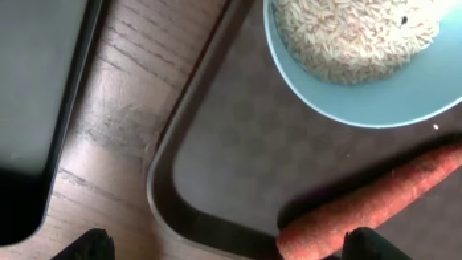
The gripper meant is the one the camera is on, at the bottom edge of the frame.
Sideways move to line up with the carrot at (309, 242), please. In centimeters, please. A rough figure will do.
5cm right
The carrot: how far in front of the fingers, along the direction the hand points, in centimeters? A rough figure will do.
approx. 12cm
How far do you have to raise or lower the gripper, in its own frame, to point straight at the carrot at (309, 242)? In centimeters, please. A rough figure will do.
12cm down
